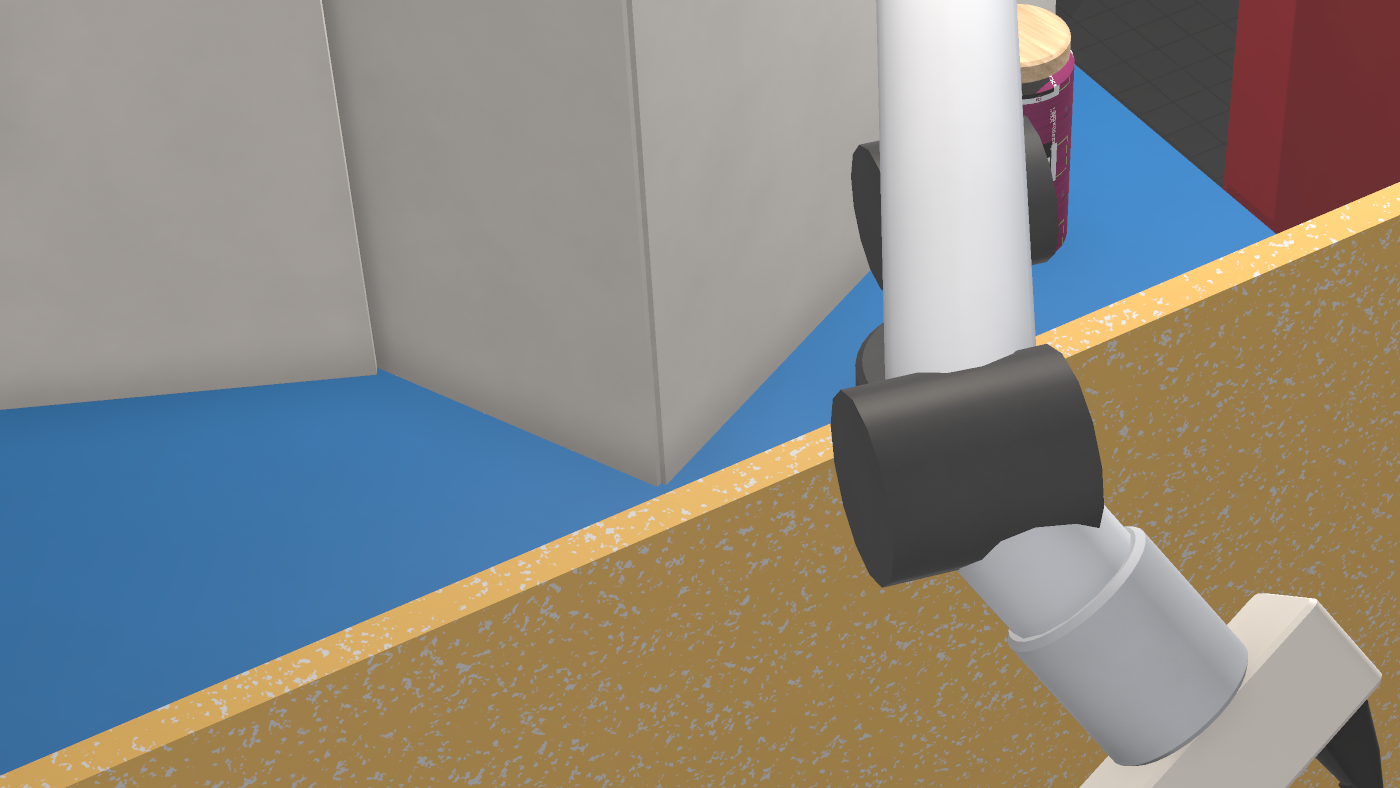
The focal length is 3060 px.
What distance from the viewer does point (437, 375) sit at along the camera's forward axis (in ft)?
5.894

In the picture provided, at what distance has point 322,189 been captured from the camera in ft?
5.656

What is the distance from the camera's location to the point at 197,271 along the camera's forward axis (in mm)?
1754

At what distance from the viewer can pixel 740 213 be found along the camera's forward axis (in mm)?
1701

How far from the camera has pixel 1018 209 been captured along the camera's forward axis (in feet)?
4.362

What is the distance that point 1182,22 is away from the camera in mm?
3467

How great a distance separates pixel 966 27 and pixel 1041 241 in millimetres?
309

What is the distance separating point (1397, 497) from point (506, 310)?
1.638 feet

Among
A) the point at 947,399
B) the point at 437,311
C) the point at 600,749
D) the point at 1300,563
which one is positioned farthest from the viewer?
the point at 437,311

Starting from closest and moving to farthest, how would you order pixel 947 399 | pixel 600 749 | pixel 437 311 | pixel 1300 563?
pixel 947 399
pixel 600 749
pixel 1300 563
pixel 437 311

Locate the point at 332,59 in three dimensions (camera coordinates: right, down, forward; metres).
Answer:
(-0.201, -0.183, 1.678)

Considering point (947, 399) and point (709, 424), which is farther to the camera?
point (709, 424)

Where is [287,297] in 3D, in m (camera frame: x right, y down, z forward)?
(-0.239, -0.056, 1.773)

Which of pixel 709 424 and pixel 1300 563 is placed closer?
pixel 1300 563

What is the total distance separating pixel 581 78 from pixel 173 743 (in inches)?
18.63

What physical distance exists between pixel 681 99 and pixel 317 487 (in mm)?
331

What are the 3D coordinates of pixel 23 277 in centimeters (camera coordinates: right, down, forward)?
(-38.6, -6.6, 174.6)

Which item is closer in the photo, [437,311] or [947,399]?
[947,399]

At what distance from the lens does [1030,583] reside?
126.1 cm

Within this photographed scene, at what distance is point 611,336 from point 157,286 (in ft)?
0.906

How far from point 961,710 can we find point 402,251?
449mm

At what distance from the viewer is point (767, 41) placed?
5.438 ft

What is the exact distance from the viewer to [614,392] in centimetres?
170.9
